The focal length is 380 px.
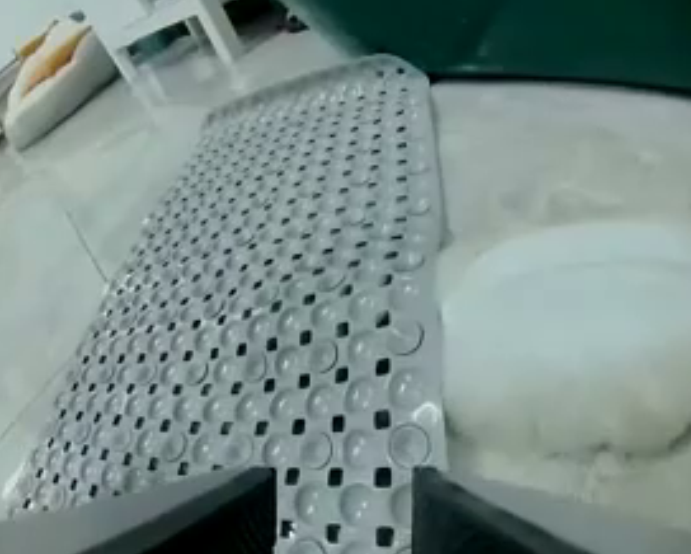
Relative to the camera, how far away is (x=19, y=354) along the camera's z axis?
15.54 inches

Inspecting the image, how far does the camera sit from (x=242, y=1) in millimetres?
1329

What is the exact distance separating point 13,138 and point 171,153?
1.923 meters

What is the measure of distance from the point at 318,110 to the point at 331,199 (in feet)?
0.673

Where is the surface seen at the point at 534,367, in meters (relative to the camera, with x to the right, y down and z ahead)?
(0.082, 0.039, 0.154)

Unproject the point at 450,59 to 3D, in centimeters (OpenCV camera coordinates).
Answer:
(12.2, -25.2, 40.5)

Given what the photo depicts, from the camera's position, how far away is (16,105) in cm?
159.6

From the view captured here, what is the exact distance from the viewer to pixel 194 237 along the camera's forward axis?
392 millimetres

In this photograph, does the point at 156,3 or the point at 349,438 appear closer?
the point at 349,438

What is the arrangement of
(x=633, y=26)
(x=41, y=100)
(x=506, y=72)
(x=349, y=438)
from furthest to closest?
1. (x=41, y=100)
2. (x=506, y=72)
3. (x=633, y=26)
4. (x=349, y=438)

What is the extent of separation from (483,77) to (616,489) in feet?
1.446

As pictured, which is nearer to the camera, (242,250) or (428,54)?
(242,250)

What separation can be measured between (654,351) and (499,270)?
7.9 cm

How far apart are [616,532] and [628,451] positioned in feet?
0.399

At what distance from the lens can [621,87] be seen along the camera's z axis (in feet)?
1.084

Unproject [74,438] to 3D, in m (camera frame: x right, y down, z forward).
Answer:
(-0.226, 0.134, 0.269)

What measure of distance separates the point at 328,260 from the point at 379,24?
0.314 meters

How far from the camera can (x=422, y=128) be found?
376mm

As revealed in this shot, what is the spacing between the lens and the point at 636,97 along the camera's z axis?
1.027 ft

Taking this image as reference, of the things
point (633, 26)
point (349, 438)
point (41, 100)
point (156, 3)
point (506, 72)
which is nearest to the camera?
point (349, 438)

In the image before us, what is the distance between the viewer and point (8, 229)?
2.593ft

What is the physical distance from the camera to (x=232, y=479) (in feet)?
0.292
